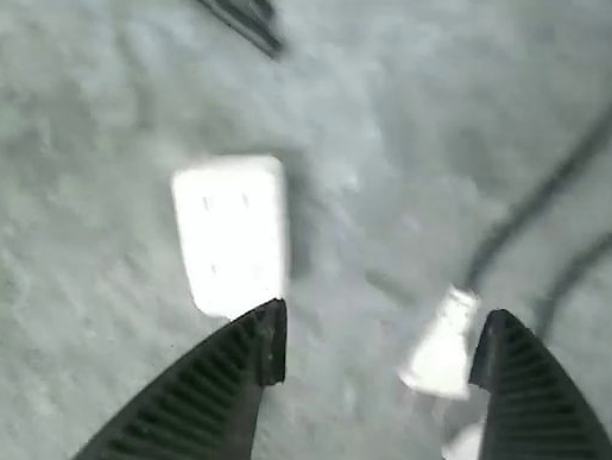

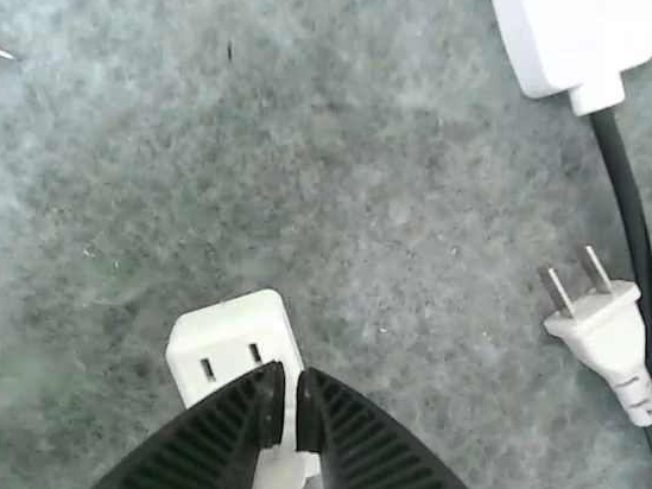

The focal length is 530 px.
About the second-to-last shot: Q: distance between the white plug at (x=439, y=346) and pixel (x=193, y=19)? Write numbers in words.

Fourteen centimetres

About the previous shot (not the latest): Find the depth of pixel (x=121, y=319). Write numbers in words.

Twenty centimetres

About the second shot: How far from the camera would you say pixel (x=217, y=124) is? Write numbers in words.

Fourteen centimetres

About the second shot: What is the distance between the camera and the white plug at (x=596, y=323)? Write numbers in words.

Fifteen centimetres

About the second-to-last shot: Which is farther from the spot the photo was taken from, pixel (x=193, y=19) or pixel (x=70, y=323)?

Pixel (x=70, y=323)

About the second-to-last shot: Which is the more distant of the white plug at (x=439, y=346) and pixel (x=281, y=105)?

The white plug at (x=439, y=346)

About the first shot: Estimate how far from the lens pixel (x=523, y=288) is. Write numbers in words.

Nineteen centimetres

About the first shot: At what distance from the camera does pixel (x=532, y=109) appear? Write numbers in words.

Sixteen centimetres

